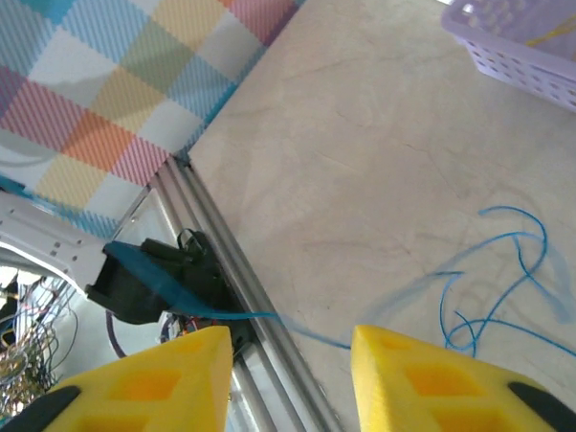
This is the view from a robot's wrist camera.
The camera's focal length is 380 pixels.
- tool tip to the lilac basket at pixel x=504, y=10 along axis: 306 millimeters
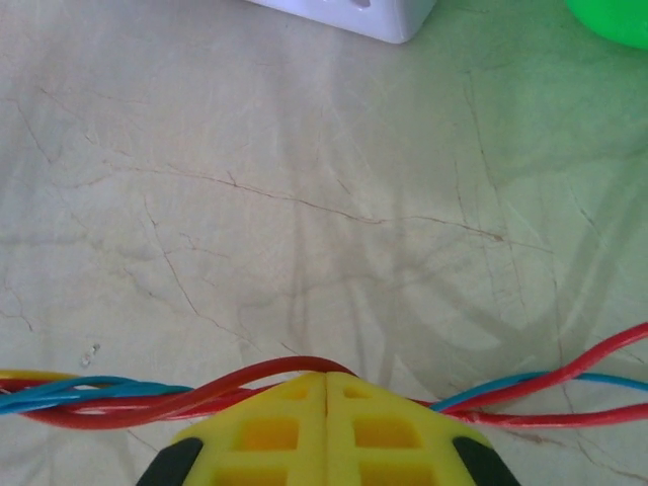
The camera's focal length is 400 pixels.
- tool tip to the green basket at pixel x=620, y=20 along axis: 51 millimeters
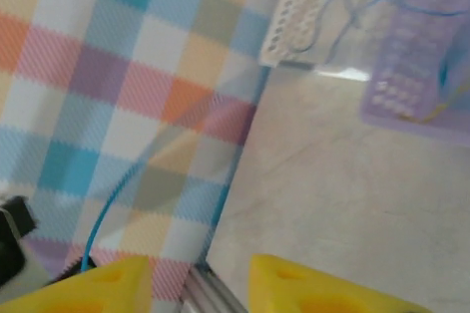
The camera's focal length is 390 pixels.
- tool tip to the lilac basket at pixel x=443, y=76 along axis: 328 millimeters
